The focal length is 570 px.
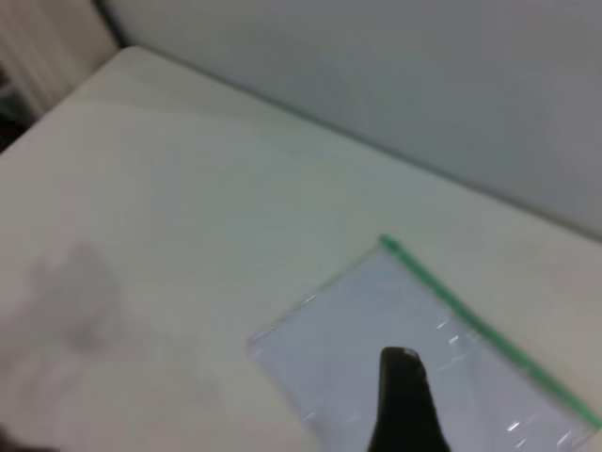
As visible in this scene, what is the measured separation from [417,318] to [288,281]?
169 mm

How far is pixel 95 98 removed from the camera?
1.006m

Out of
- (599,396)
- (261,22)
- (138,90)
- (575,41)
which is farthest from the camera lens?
(138,90)

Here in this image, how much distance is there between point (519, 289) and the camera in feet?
2.234

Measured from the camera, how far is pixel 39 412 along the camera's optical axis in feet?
2.311

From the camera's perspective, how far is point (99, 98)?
1004 mm

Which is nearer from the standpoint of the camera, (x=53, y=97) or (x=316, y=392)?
(x=316, y=392)

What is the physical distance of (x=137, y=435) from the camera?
668mm

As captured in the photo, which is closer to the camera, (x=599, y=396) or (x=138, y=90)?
(x=599, y=396)

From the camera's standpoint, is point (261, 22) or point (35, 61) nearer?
point (261, 22)

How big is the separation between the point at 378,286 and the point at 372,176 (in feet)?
0.573

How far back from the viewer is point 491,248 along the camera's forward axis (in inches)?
28.21

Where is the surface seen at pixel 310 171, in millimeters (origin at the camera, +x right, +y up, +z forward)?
(22, 86, 832)

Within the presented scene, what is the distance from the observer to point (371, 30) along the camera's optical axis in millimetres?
650

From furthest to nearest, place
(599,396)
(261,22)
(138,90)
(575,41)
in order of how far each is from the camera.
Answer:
(138,90) > (261,22) > (599,396) > (575,41)

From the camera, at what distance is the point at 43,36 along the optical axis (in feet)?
3.474

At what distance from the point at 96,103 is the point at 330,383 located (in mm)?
650

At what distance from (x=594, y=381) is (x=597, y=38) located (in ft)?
1.155

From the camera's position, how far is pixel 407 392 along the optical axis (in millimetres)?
103

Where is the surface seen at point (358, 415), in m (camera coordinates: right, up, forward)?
(0.069, -0.204, 0.634)

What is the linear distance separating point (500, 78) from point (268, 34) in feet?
1.110

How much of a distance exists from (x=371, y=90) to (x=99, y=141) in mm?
466

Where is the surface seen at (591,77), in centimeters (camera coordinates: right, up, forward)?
(26.5, 13.8, 51.9)
